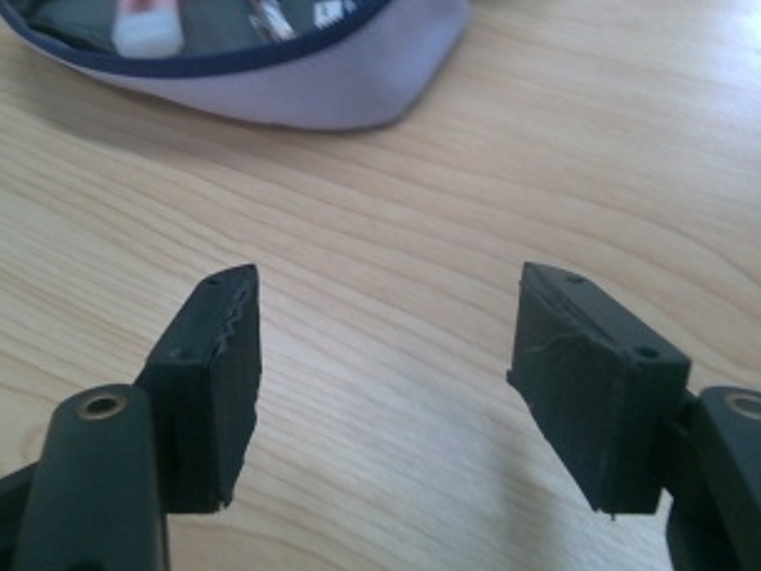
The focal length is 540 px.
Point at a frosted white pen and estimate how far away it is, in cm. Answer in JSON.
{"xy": [148, 31], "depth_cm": 20.6}
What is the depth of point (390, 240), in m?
0.161
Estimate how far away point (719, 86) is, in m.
0.184
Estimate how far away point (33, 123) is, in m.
0.228
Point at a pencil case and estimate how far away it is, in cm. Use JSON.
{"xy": [335, 81], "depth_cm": 17.3}
